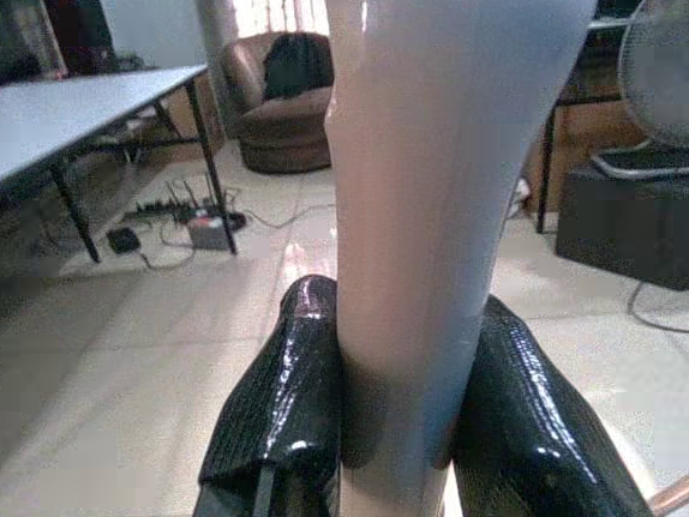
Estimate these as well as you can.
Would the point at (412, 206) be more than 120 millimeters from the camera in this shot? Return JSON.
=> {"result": false}
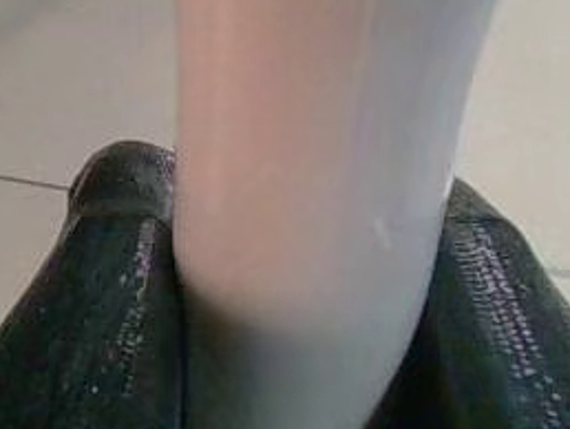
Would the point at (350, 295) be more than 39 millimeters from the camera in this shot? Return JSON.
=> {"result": true}
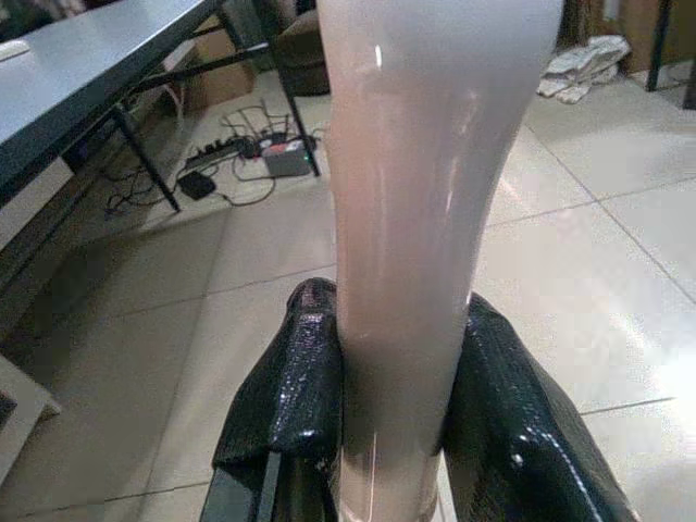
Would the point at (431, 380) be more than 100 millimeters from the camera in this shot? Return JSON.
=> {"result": false}
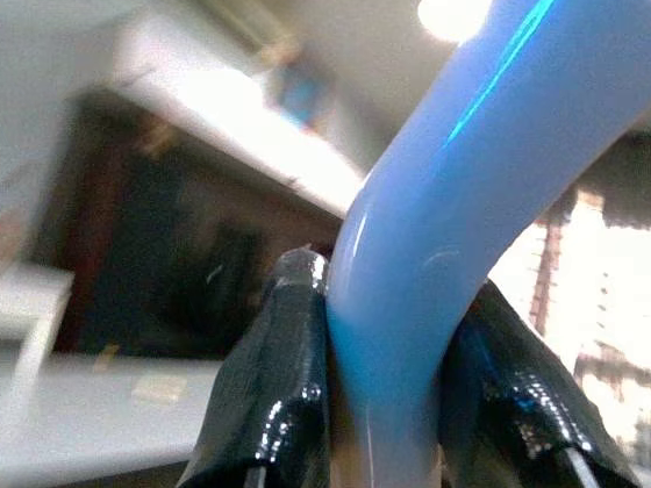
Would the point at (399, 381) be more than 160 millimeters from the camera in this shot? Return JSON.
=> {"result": false}
